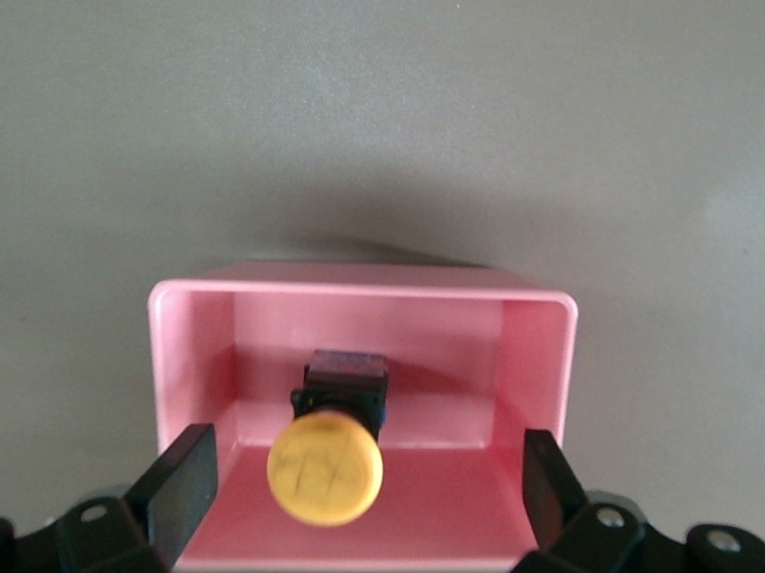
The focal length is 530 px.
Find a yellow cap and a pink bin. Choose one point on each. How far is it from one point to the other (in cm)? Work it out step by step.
Yellow cap: at (326, 458), depth ≈ 17.2 cm
Pink bin: at (476, 342), depth ≈ 25.4 cm
Difference in the image plane ≈ 6.5 cm
Depth difference = 25.4 − 17.2 = 8.2 cm
Straight-line distance = √(difference in the image plane² + depth difference²) = √(6.5² + 8.2²) = 10.5 cm
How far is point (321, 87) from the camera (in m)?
0.230
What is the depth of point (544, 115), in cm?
23.8
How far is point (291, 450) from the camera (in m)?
0.173
